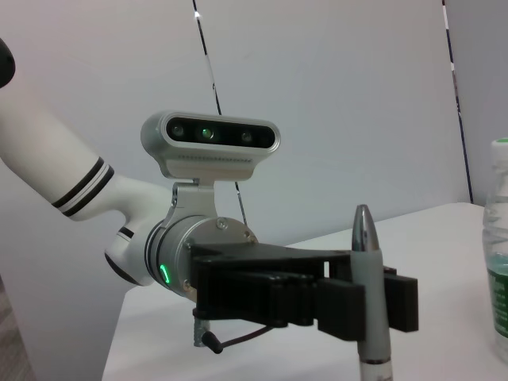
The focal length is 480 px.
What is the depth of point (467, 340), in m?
0.425
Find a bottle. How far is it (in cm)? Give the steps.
Location: (496, 208)
Endpoints: (495, 140), (495, 333)
Size in the image = 333 - 140 = 193 px
True size ≈ 15.4 cm
Distance = focal length × true size / size in the image = 480 × 15.4 / 193 = 38.3 cm
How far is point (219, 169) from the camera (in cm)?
33.9
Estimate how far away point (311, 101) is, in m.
0.776
